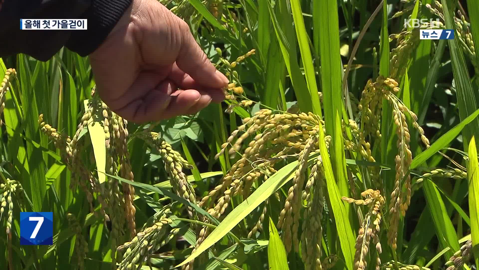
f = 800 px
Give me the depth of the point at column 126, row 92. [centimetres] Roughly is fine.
79 centimetres
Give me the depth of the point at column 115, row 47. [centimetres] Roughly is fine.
75 centimetres
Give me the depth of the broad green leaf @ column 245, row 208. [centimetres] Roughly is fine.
70 centimetres
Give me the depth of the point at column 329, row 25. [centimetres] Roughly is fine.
73 centimetres
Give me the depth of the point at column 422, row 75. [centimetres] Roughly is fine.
84 centimetres
